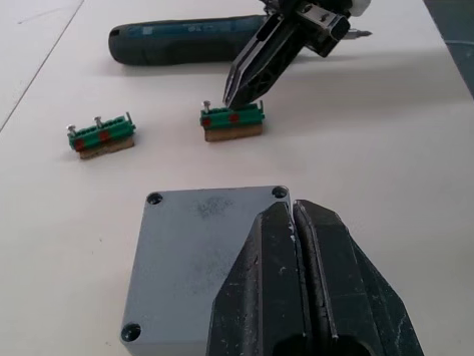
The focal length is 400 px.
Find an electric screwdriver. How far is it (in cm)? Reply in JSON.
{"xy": [193, 38], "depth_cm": 34.9}
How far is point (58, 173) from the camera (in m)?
0.29
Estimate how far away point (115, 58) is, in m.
0.36
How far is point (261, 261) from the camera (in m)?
0.07
